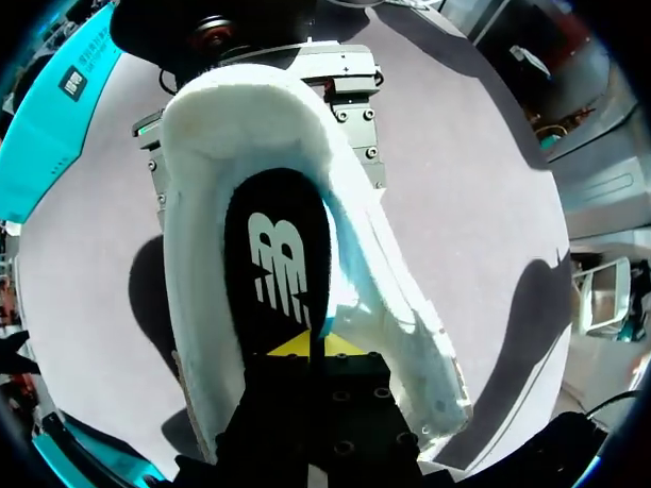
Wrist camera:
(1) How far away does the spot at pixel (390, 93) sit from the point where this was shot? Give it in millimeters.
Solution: about 175mm
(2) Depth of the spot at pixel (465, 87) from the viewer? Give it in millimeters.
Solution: about 188mm
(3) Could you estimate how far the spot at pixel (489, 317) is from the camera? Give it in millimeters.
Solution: about 160mm
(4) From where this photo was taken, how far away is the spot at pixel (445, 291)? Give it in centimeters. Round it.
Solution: about 16cm
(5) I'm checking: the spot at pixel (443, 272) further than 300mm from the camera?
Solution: no
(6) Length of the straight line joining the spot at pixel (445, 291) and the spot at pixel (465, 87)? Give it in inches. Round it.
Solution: about 10in
